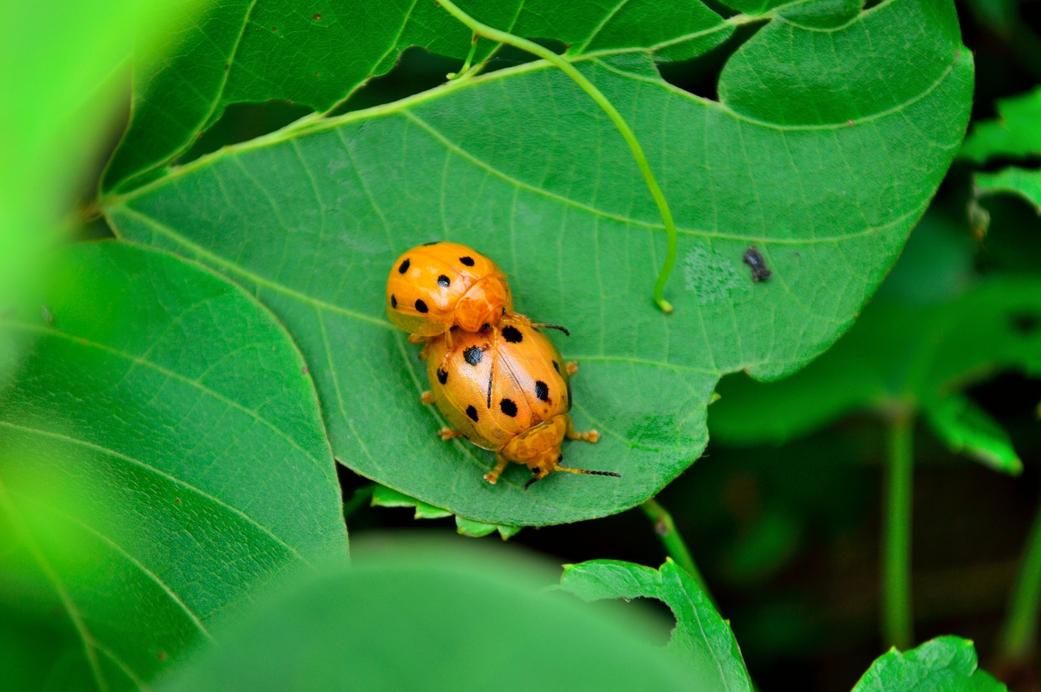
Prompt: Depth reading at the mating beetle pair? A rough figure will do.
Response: 3 in.

